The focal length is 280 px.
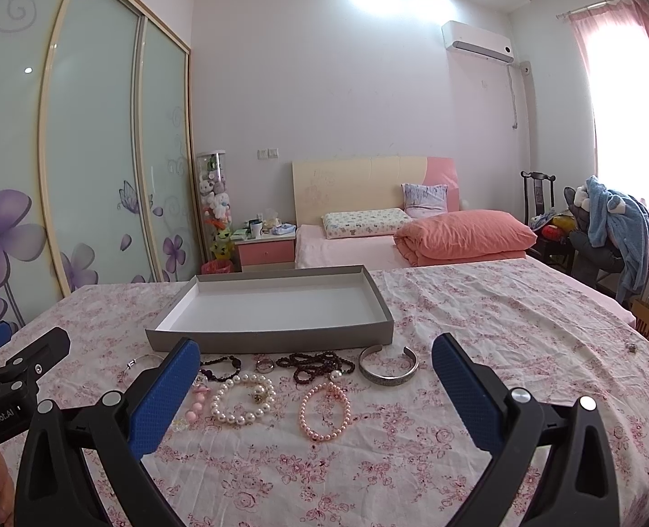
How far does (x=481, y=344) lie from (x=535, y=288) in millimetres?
241

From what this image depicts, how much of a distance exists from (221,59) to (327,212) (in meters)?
1.731

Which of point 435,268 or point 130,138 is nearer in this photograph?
point 435,268

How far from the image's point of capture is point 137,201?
4.501 feet

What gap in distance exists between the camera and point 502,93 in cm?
210.7

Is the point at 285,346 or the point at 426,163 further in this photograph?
the point at 426,163

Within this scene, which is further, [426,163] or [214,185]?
[426,163]

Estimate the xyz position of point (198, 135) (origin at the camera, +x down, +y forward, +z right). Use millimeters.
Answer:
(-1120, 2087, -1093)

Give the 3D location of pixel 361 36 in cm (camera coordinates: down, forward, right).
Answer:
(-204.0, 189.9, 35.1)

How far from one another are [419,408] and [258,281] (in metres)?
0.367

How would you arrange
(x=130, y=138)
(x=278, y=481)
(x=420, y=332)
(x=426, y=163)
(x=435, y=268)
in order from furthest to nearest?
1. (x=426, y=163)
2. (x=130, y=138)
3. (x=435, y=268)
4. (x=420, y=332)
5. (x=278, y=481)

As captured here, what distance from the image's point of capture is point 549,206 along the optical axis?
2.043 meters

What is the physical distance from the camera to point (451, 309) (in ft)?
1.290

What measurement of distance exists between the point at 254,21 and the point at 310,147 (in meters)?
1.400

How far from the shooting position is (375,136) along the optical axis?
2215mm

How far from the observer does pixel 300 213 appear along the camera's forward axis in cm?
228.9

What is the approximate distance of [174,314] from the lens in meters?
0.398

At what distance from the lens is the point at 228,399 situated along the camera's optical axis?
0.250 meters

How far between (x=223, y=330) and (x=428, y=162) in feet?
7.764

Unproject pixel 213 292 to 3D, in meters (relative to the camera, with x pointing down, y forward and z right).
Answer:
(0.056, 0.500, -0.210)

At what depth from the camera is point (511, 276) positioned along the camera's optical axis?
19.08 inches

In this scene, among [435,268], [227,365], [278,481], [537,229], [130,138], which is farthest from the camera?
[537,229]

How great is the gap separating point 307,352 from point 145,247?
1.569m
